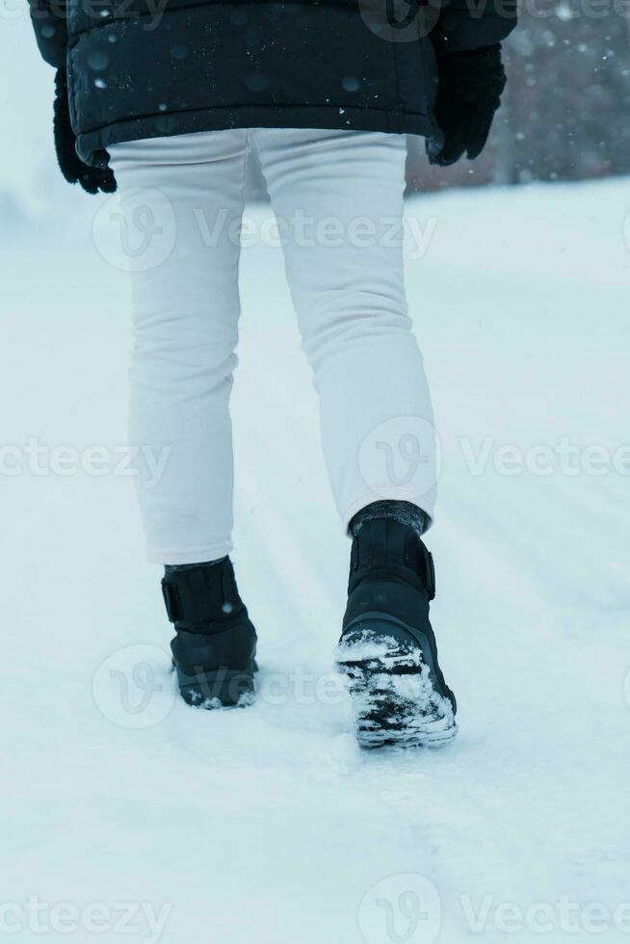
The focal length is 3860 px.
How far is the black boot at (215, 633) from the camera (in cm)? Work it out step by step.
Opposite edges: (202, 563), (224, 708)
Physical size ≈ 22.5 cm
Size in pixels = √((224 − 202)² + (708 − 563)²) = 147 px
Depth = focal length × physical size / size in pixels = 3860 × 22.5 / 147 = 590.8 cm
